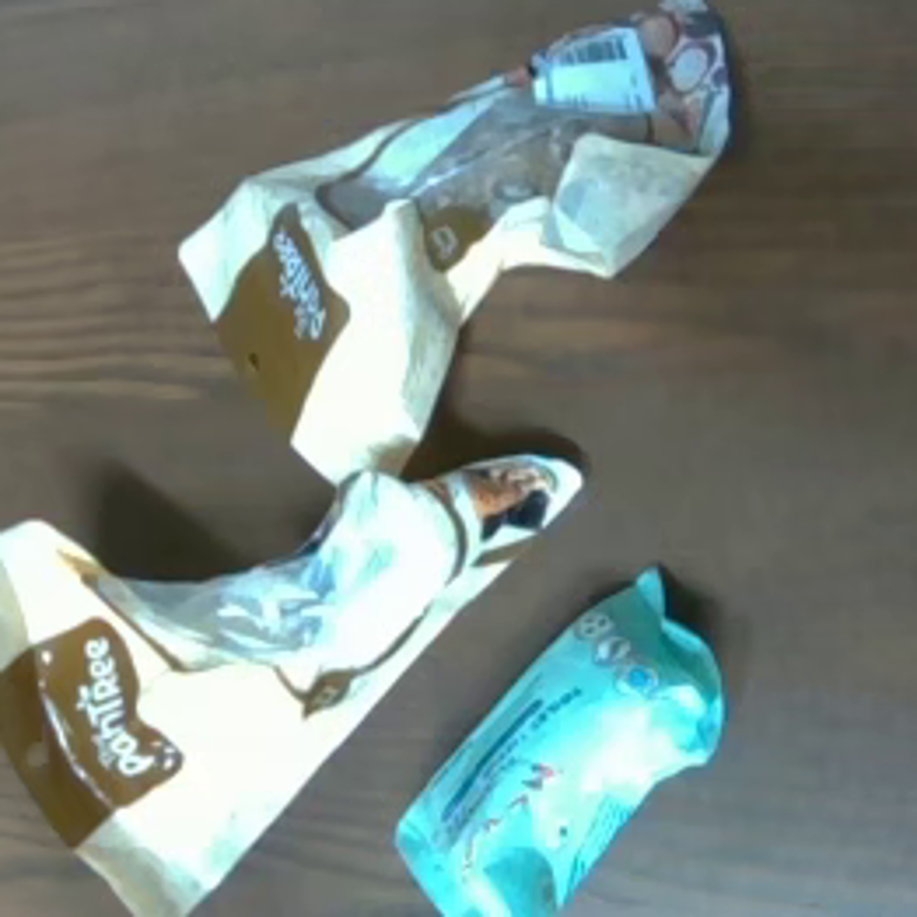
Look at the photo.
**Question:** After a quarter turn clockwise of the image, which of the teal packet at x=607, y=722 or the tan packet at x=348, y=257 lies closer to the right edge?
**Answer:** The tan packet

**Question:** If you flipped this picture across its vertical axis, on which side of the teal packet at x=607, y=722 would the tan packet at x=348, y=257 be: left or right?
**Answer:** Right

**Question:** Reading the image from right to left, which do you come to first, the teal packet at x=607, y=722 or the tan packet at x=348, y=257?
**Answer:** The teal packet

